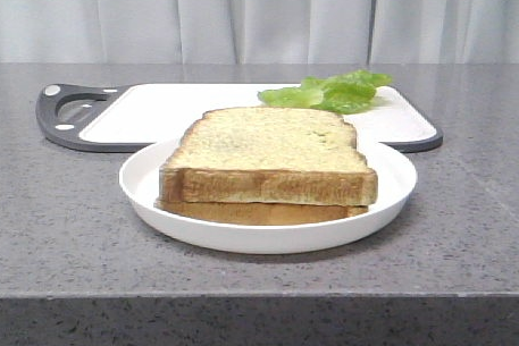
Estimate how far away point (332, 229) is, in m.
0.278
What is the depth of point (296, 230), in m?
0.272
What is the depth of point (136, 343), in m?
0.269
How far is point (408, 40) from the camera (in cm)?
84.1
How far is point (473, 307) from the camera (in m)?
0.262
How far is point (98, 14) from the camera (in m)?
0.818
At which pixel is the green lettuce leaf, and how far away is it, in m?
(343, 93), 0.545 m
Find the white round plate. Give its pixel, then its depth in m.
(143, 171), 0.378 m
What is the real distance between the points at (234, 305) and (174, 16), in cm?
66.3
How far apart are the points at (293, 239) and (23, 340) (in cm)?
13.9
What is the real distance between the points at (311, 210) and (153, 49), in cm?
62.4
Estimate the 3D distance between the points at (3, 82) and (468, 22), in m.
0.716
